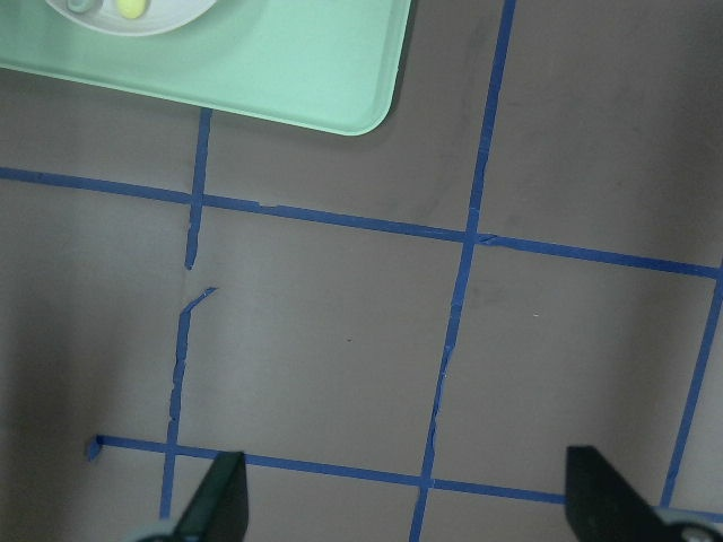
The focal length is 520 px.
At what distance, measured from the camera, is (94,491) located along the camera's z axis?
1.595 ft

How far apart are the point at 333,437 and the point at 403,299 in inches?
5.65

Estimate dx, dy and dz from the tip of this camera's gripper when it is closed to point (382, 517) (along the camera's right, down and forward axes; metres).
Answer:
(0.006, 0.174, 0.334)

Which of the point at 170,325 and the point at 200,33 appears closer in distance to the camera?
the point at 200,33

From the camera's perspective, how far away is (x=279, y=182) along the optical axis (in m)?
0.46

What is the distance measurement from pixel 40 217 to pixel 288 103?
9.40 inches

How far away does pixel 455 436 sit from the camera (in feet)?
1.59

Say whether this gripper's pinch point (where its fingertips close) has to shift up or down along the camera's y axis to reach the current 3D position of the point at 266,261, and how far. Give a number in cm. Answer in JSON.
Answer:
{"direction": "up", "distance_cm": 6.8}

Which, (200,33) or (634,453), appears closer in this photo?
(200,33)

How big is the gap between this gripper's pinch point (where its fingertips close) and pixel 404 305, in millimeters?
312

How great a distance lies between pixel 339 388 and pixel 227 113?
0.26m

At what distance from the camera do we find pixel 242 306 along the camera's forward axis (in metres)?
0.47

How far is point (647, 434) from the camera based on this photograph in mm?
488

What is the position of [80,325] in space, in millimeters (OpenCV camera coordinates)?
(-252, 47, 468)

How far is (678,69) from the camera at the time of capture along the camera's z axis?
0.45 metres

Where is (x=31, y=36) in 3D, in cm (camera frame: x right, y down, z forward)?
(-27.7, -19.8, 43.5)

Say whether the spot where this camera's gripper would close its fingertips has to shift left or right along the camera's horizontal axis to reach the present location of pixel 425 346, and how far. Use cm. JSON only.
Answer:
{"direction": "right", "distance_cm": 4.4}

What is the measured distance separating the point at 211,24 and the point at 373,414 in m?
0.37

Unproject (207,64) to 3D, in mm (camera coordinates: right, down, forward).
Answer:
(-130, -175, 439)

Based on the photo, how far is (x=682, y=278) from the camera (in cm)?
47.0

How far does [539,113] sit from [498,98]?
38 millimetres

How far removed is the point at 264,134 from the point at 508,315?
0.878ft

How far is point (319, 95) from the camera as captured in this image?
1.453ft

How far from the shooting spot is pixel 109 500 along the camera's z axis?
48.7 centimetres
